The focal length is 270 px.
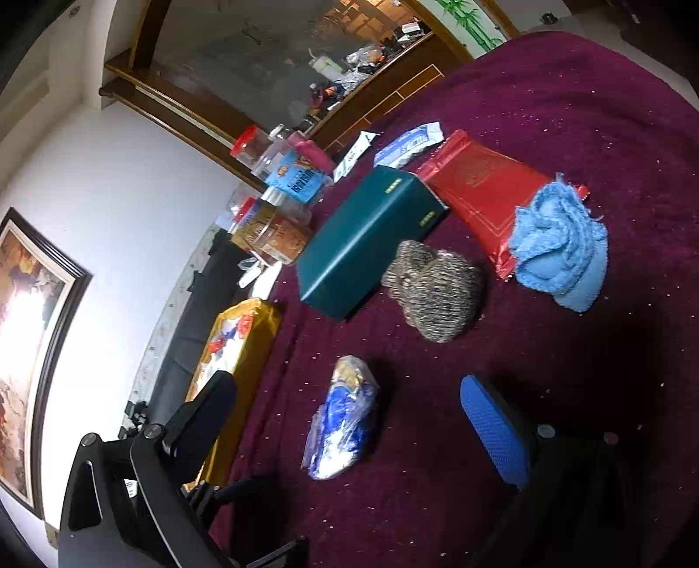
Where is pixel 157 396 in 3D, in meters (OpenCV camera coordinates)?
(-1.025, 0.550, 1.096)

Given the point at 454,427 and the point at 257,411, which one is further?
the point at 257,411

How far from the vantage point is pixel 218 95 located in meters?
1.20

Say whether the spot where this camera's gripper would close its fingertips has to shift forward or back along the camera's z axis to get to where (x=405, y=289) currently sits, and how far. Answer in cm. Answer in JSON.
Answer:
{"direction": "forward", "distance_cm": 2.9}

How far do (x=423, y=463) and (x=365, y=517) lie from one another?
55mm

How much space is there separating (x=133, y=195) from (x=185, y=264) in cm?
63.0

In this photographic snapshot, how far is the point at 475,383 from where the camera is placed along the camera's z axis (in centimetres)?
9.6

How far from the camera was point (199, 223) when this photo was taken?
1.57 metres

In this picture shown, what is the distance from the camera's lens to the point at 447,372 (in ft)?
0.48

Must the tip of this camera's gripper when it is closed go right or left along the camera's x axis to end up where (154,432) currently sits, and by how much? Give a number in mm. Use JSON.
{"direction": "left", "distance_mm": 64}

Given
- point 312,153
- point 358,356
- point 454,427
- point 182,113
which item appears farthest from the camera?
point 182,113

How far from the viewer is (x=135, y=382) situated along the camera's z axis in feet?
3.74

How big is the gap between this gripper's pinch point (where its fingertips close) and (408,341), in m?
0.07

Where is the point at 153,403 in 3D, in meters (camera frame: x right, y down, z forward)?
(-1.058, 0.594, 1.084)

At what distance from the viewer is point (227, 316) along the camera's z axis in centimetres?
49.6

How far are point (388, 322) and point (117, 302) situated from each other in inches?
67.45

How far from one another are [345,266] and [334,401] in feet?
0.36

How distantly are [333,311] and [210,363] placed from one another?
0.32m

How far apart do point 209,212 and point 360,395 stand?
1.88 m

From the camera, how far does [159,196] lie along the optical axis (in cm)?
137.5

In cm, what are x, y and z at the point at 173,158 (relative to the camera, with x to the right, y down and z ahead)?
(-123.7, -95.5, 142.0)

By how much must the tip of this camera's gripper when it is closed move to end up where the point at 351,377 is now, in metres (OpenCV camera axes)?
(0.000, 0.015, 0.030)

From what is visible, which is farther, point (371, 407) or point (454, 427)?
point (371, 407)

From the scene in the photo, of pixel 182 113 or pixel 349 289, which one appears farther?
pixel 182 113

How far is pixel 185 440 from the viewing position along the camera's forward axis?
64mm

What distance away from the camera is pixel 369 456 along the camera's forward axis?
153mm

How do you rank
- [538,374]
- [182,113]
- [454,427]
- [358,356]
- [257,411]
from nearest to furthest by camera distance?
[538,374], [454,427], [358,356], [257,411], [182,113]
